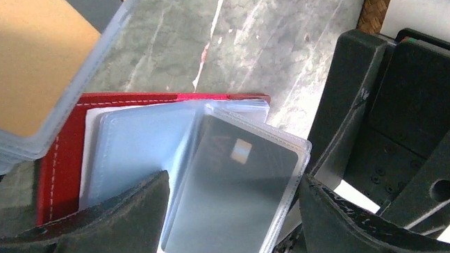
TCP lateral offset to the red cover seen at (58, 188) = 6.0 centimeters left
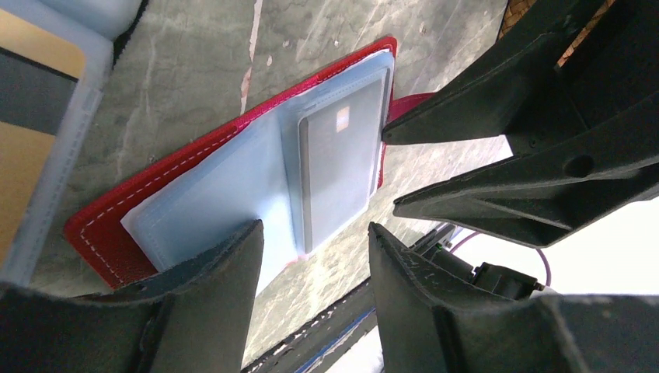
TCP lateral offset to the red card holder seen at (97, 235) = 6.1 centimeters left
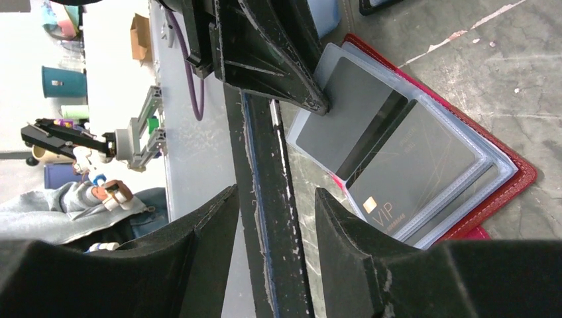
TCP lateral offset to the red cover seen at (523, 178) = 12.6 centimeters right
